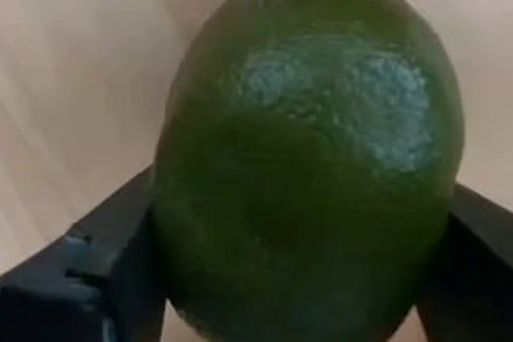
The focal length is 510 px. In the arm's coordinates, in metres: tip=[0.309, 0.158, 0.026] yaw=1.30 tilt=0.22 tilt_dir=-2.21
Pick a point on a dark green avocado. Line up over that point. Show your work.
Dark green avocado: at (307, 159)
Spot straight below the gripper: (290, 191)
Gap right in the picture ≈ 0.006 m
Gap up in the picture ≈ 0.022 m
Picture right, in the arm's axes = (cos(yaw), sin(yaw)) = (cos(1.30), sin(1.30)) = (0.267, 0.964)
Picture up, in the arm's axes = (-sin(yaw), cos(yaw)) = (-0.964, 0.267)
Move = gap right × picture right + gap up × picture up = 0.006 × (0.267, 0.964) + 0.022 × (-0.964, 0.267) = (-0.020, 0.012) m
New position = tip + move = (0.309, 0.158) + (-0.020, 0.012) = (0.289, 0.170) m
Distance to move = √((-0.020)² + 0.012²) = 0.023 m
Lined up before the move (within 0.02 m)? 0.023 ≥ 0.02, so no
